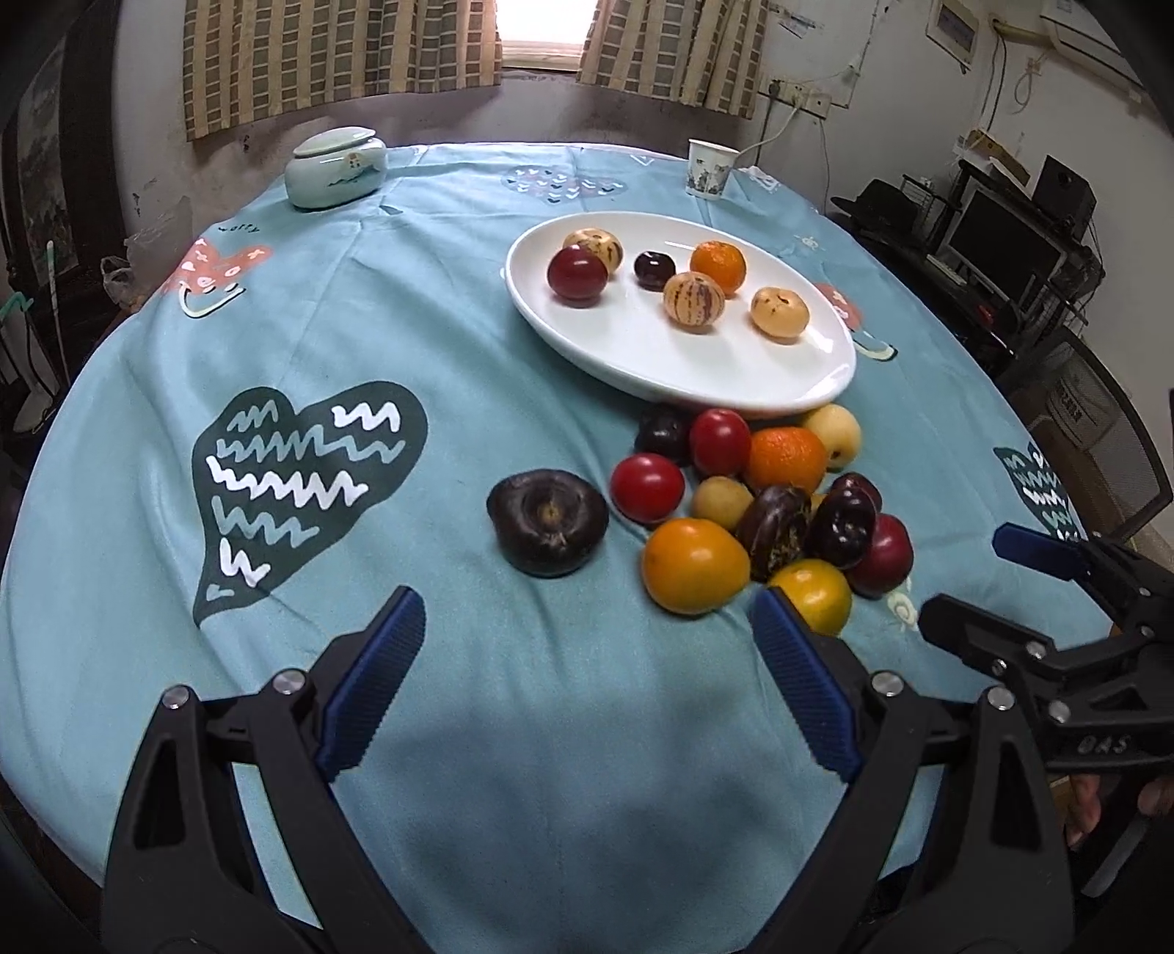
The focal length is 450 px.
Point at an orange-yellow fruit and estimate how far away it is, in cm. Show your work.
Position in the image: (695, 566)
Opposite edges: (655, 603), (727, 532)
Apparent size = √((727 - 655)² + (603 - 532)²) = 101 px
Actual size ≈ 3.9 cm
Depth = focal length · actual size / apparent size = 450 · 3.9 / 101 = 17.4 cm
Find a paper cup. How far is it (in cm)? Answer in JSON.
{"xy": [710, 169], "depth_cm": 51.4}
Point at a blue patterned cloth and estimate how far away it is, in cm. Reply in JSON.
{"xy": [294, 331], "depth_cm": 25.8}
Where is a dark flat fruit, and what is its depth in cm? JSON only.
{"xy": [549, 522], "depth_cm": 17.6}
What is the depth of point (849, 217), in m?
1.130
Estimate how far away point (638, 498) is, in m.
0.191
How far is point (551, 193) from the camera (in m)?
0.478
